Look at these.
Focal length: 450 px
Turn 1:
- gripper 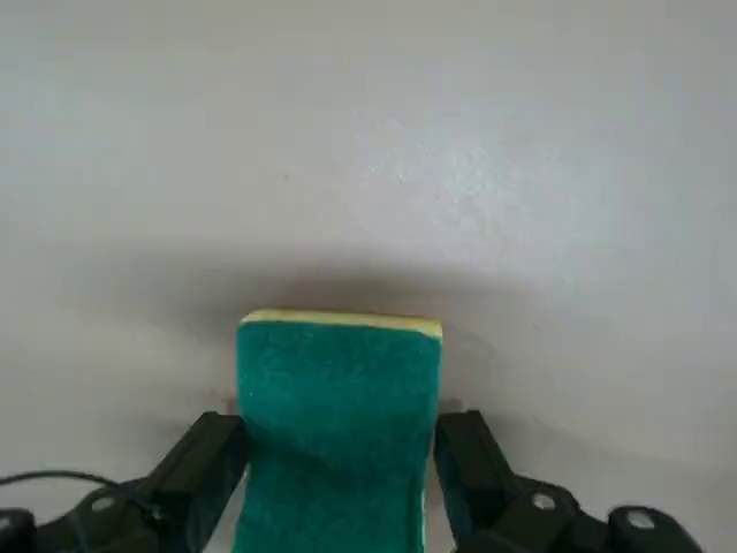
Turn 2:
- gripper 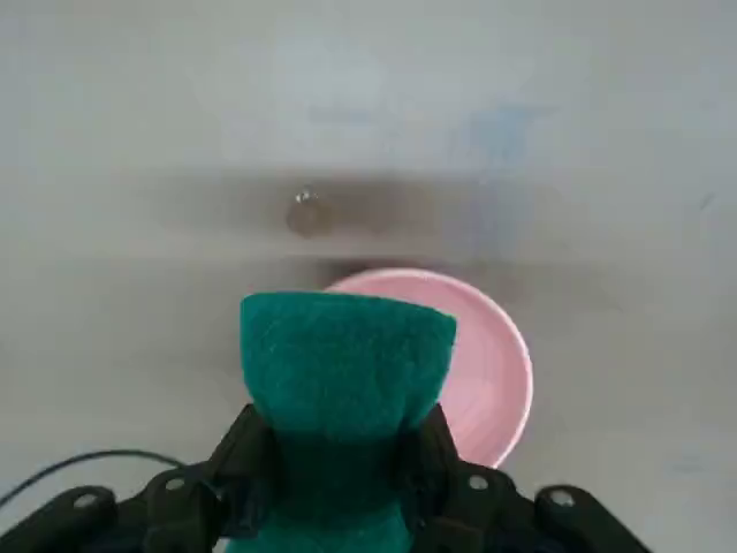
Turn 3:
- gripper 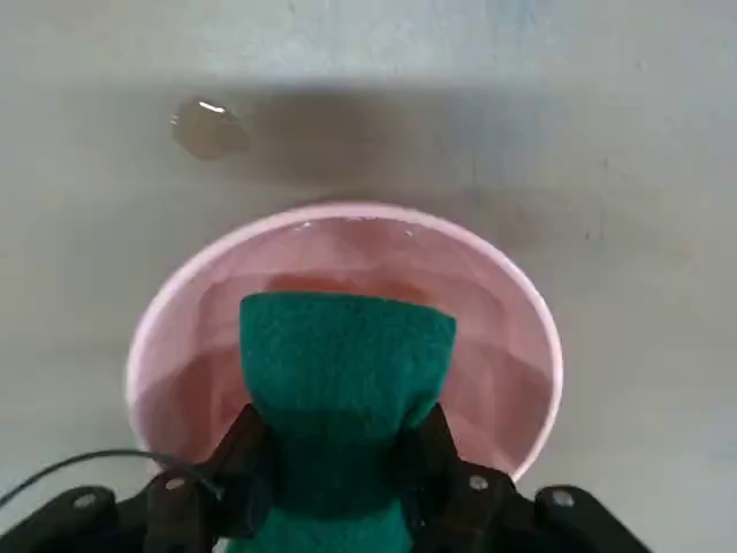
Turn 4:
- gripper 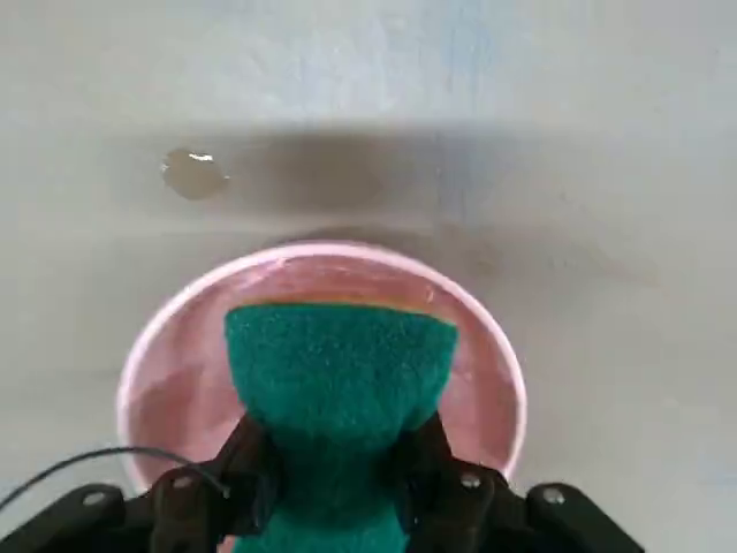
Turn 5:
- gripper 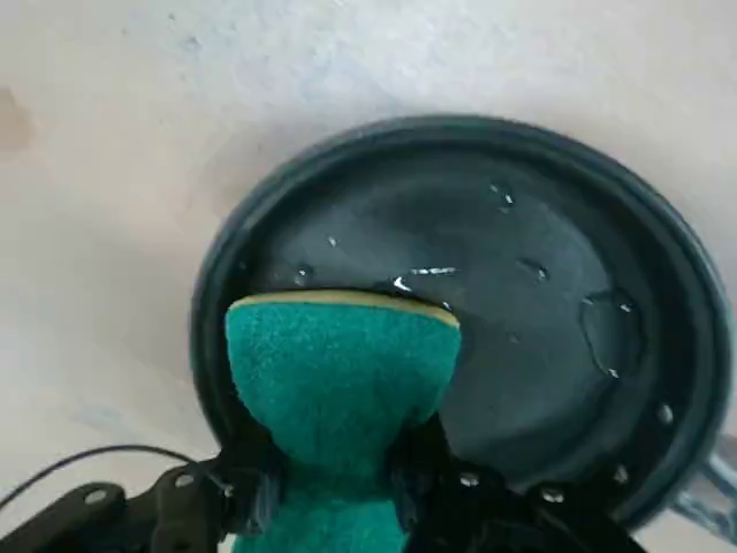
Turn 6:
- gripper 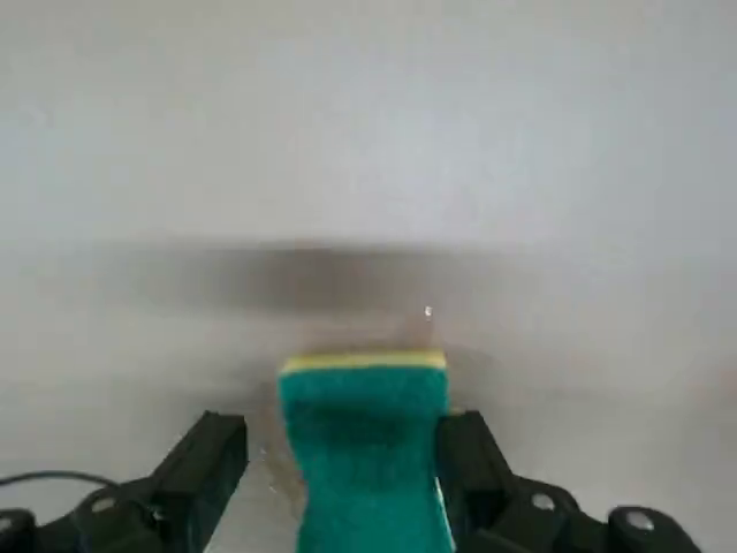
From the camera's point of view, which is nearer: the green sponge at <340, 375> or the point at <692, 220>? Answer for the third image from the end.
The green sponge at <340, 375>
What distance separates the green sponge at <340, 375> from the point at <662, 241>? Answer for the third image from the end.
Around 6.0 inches
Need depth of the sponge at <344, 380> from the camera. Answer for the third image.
Around 4.8 inches
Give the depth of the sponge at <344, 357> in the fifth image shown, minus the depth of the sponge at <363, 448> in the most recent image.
-2.0 inches
